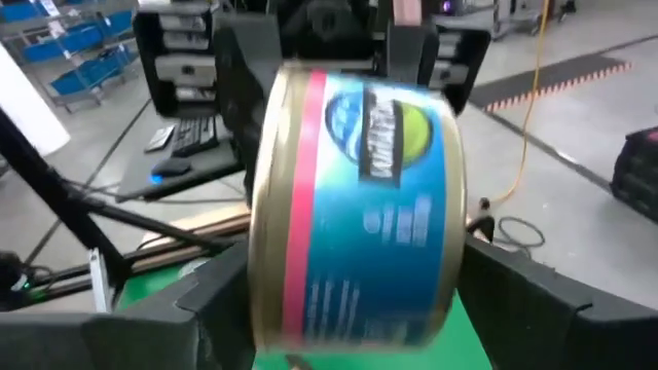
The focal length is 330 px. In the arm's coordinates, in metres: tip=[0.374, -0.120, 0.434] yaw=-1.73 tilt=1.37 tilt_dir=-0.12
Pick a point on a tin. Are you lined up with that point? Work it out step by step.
Tin: at (354, 206)
Spot straight below the gripper: (365, 243)
Offset right in the image ≈ 0.000 m
Offset up in the image ≈ -0.020 m, after correcting for the viewing angle (in raw pixels, the point is above the landing spot)
Image right, in the arm's axes = (cos(yaw), sin(yaw)) = (cos(-1.73), sin(-1.73)) = (-0.159, -0.987)
Image up, in the arm's axes = (-sin(yaw), cos(yaw)) = (0.987, -0.159)
Move = offset right * image right + offset up * image up = 0.000 * (-0.159, -0.987) + (-0.020) * (0.987, -0.159) = (-0.020, 0.003) m
New position = tip + move = (0.374, -0.120) + (-0.020, 0.003) = (0.354, -0.117) m
Length of the move = sqrt((-0.020)^2 + 0.003^2) = 0.02022 m
Lined up (within 0.02 m)? 0.02022 >= 0.02, so no
